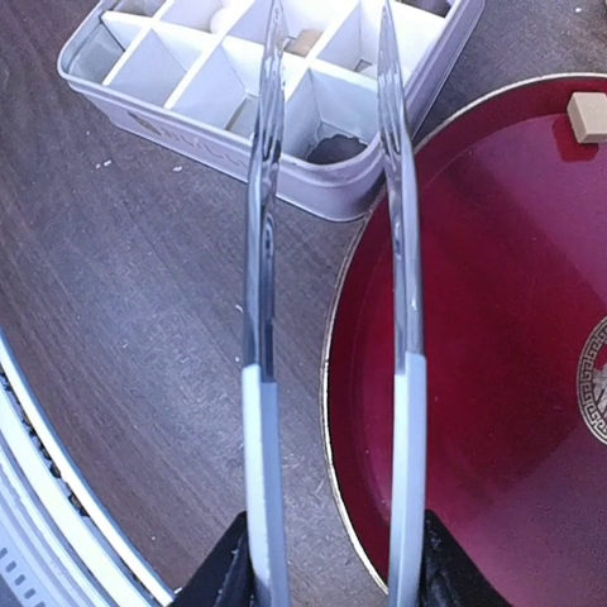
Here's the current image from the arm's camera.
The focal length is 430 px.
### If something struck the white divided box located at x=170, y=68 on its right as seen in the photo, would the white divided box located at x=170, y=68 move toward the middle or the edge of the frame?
the edge

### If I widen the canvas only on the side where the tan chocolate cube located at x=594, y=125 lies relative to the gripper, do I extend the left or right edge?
right

